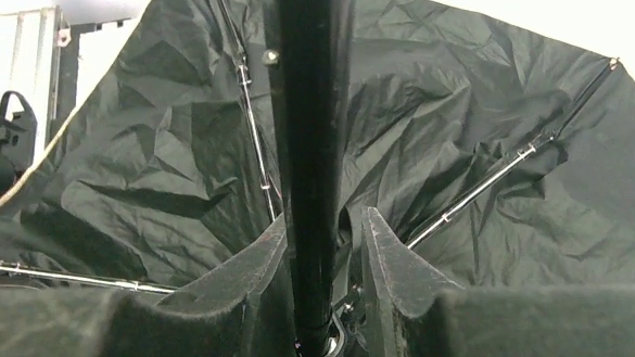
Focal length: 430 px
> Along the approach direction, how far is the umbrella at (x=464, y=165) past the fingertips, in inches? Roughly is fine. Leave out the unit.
7
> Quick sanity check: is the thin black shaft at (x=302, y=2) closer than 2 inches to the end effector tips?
no
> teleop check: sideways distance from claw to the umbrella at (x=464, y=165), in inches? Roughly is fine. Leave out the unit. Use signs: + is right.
+5
